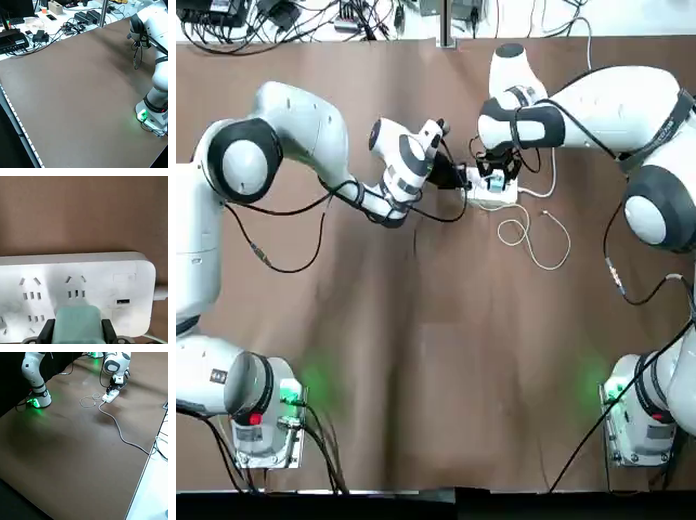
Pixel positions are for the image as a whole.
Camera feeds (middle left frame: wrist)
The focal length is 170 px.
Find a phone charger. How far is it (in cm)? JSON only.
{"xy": [78, 329], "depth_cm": 13.0}
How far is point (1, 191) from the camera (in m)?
0.15
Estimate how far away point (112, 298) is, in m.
0.16
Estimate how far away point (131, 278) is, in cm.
15.2
